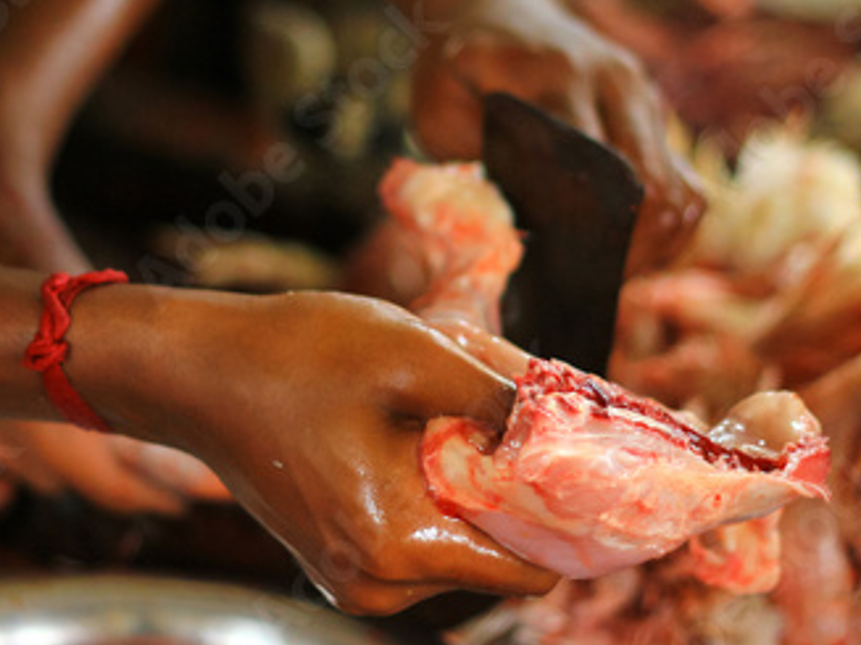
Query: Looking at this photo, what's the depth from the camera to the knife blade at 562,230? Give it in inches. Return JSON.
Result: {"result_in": 36}
